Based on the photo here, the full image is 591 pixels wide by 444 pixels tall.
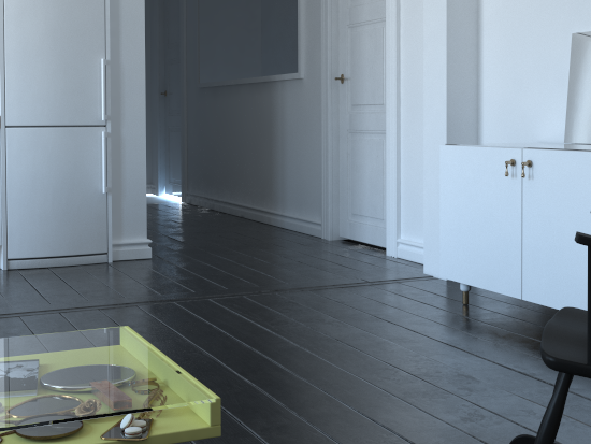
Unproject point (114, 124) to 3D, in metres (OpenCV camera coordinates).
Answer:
(-1.09, -0.59, 5.68)

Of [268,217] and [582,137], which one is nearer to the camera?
[582,137]

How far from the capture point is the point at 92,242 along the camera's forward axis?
5.61 meters

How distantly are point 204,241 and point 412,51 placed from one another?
2.05 m

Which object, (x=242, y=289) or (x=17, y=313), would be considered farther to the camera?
(x=242, y=289)

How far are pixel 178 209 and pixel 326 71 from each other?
2.91 m

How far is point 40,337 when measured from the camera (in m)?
4.19

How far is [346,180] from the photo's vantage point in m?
6.52

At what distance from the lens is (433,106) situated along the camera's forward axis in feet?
16.4

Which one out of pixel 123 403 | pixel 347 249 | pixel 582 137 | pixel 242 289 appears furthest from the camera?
pixel 123 403

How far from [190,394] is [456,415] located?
5061mm

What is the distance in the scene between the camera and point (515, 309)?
427 cm

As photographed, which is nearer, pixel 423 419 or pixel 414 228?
pixel 423 419

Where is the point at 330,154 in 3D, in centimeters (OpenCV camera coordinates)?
(24, -47, 657)

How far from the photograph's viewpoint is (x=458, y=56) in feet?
16.1

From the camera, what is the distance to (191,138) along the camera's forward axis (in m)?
9.38

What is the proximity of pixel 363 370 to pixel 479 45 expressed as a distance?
2320 mm

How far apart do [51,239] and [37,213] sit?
17 centimetres

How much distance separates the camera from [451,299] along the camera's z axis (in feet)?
14.8

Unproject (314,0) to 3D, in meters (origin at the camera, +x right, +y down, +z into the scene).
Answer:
(0.14, -1.59, 6.71)

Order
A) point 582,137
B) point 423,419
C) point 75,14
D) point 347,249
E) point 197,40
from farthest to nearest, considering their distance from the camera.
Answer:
point 197,40 → point 347,249 → point 75,14 → point 582,137 → point 423,419

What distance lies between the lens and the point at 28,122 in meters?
5.38

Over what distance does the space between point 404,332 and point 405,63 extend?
7.49ft
